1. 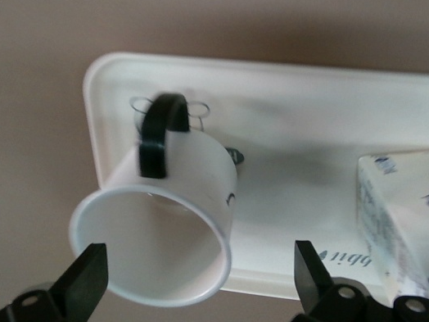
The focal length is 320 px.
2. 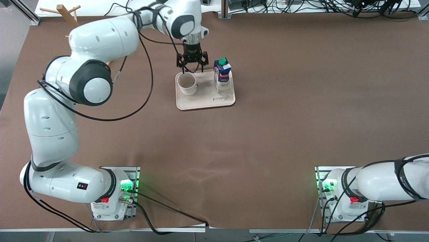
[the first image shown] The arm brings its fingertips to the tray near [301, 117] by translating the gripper 6.7 centimetres right, 6.4 centimetres up and 7.1 centimetres forward.
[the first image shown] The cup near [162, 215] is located 10.3 centimetres from the end effector's fingertips.
